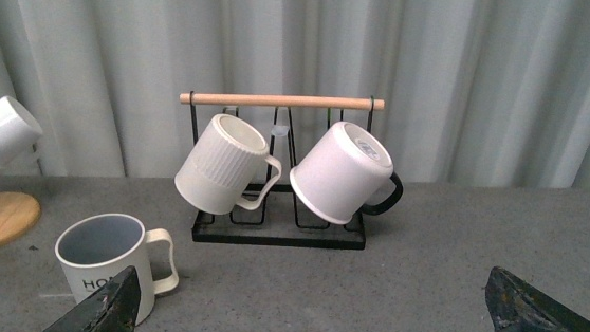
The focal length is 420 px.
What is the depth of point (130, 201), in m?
0.64
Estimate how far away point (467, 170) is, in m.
0.72
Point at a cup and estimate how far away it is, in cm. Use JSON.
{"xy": [102, 245], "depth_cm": 44.5}
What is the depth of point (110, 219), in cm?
43.8
